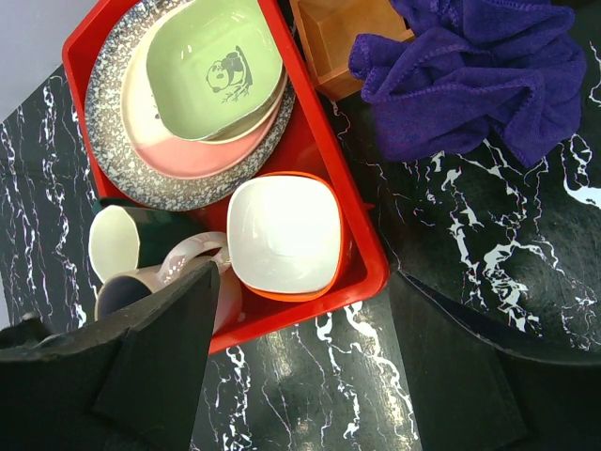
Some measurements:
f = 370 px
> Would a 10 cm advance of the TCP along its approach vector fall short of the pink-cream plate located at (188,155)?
Yes
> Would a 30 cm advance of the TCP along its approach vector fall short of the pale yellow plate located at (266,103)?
No
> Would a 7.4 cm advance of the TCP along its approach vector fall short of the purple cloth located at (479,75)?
Yes
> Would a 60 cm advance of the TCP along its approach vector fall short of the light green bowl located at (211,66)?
No
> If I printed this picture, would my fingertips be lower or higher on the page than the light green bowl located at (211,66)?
Lower
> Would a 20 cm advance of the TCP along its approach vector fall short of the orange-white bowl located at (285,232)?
No
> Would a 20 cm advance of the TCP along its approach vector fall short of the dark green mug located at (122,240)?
No
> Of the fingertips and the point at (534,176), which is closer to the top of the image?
The point at (534,176)
